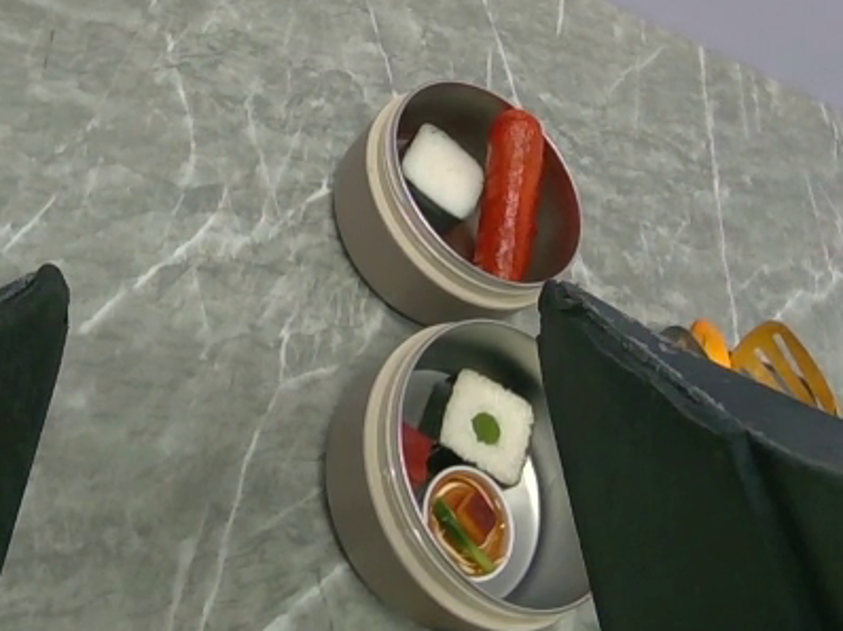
Comparing the sushi cube seen at (488, 422) with the sausage seen at (515, 157), the object at greater depth is the sausage.
The sushi cube seen at (488, 422) is approximately 4.0 centimetres in width.
In the real scene, the sausage seen at (515, 157) and the sushi cube seen at (488, 422) are separated by 12.9 centimetres, point to point.
